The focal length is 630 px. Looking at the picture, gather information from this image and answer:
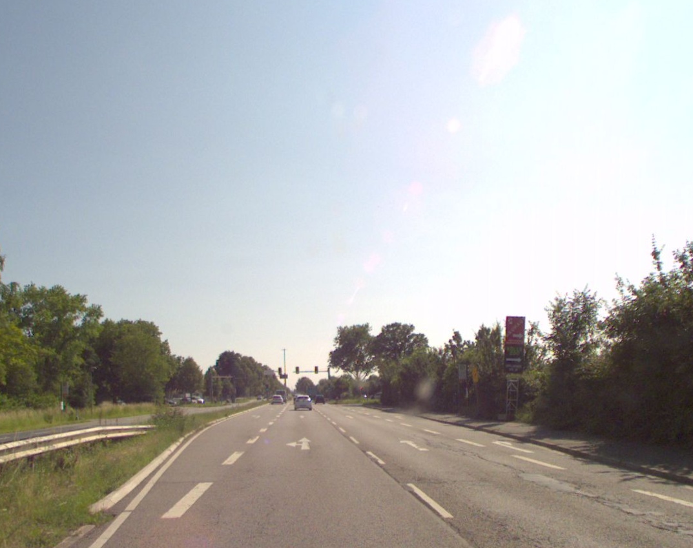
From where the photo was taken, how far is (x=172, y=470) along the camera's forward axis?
12569 millimetres

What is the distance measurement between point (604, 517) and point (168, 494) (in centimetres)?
645

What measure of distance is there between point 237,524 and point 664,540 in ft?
15.8

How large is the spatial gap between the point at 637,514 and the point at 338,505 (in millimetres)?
3956

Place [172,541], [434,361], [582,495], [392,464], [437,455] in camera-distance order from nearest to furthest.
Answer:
[172,541], [582,495], [392,464], [437,455], [434,361]

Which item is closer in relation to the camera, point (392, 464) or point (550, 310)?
point (392, 464)

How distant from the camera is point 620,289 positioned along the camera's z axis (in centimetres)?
2102

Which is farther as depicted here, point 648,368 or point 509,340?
point 509,340

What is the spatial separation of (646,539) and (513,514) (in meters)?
1.79

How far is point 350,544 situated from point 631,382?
15.4 meters

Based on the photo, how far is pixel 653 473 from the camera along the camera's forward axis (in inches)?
509

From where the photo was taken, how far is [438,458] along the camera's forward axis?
48.7 ft

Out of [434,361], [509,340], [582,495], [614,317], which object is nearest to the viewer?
[582,495]

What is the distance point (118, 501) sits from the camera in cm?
872

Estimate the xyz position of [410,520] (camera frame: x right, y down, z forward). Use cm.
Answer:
(80, 304, 753)

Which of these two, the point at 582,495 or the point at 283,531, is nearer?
the point at 283,531

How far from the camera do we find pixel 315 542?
21.3ft

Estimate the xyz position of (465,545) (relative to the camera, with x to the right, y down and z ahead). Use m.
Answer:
(1.24, 2.78, 6.24)

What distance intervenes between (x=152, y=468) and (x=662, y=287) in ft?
48.2

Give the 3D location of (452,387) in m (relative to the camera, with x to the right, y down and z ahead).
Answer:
(7.94, 8.66, 47.87)

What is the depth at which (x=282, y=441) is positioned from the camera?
19514mm

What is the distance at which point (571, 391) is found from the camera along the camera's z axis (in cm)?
2563

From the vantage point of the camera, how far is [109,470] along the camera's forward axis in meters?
10.9
